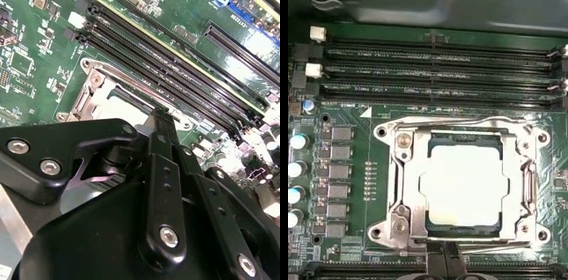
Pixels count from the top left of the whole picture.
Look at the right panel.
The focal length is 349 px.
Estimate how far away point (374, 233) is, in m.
0.19
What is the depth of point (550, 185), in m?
0.20
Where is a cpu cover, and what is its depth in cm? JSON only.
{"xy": [464, 131], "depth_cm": 19.8}
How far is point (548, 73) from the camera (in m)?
0.21
